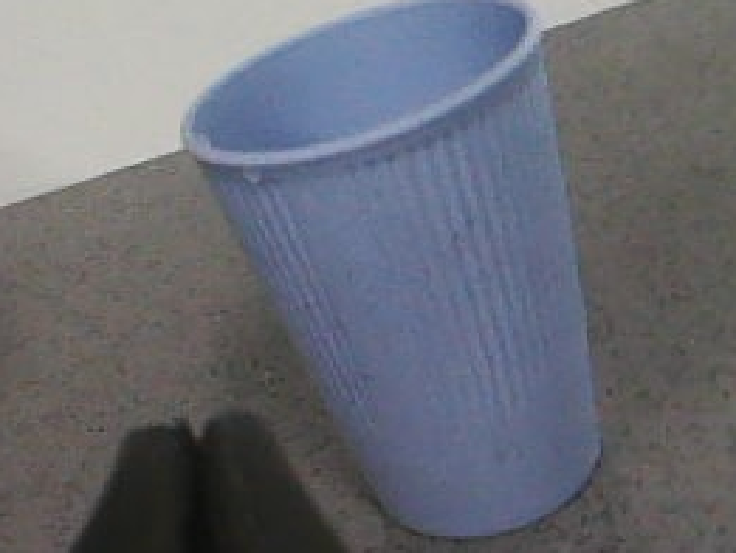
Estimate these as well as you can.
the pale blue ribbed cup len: 12 centimetres
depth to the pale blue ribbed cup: 28 centimetres
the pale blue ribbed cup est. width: 7 centimetres
